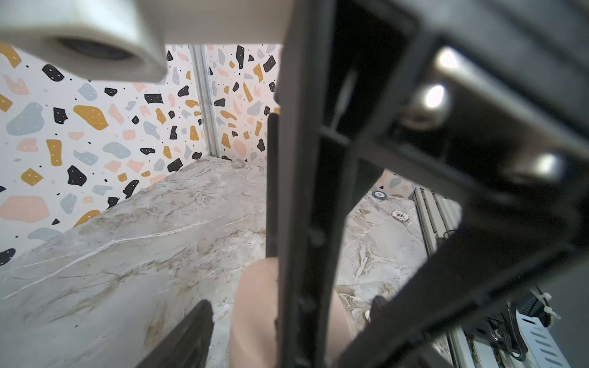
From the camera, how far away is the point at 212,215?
1.595 ft

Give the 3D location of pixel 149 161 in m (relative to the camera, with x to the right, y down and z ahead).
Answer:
(-0.410, -0.089, 0.595)

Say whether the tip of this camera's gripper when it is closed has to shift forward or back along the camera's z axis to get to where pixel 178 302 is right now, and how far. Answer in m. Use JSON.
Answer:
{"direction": "forward", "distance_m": 0.221}

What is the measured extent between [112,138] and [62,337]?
40.1cm

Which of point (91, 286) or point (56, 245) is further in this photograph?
point (56, 245)

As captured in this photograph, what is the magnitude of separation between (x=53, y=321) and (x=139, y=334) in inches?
5.09

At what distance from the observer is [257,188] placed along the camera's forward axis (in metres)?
0.590

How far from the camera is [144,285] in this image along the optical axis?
335 millimetres

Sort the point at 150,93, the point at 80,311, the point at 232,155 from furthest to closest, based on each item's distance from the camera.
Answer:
the point at 232,155 → the point at 150,93 → the point at 80,311

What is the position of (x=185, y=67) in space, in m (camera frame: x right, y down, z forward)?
(-0.327, -0.370, 0.639)

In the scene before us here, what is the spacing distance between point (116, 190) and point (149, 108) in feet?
0.730

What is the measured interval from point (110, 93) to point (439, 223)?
82.8 cm

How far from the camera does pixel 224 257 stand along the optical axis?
1.272 feet

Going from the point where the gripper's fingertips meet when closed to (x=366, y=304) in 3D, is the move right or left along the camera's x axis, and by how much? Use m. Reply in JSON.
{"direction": "right", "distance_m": 0.122}

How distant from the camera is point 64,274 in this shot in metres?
0.346

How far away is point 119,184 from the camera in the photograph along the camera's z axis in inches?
20.95

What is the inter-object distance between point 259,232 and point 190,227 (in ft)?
0.497

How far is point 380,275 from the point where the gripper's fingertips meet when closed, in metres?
0.333

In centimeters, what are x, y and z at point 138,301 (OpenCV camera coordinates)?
(-23.2, 15.3, 31.3)

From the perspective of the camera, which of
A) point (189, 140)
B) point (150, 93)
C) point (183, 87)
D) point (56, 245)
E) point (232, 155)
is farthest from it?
point (232, 155)

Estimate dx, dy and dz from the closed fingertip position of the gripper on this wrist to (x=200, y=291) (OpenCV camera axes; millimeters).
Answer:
(-144, 95, 237)

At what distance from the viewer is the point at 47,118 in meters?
0.388

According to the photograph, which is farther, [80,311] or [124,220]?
[124,220]

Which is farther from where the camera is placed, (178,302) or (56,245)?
(56,245)

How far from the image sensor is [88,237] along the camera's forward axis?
1.359 ft

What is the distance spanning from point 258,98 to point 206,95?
191 mm

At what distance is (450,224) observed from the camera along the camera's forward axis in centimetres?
49.3
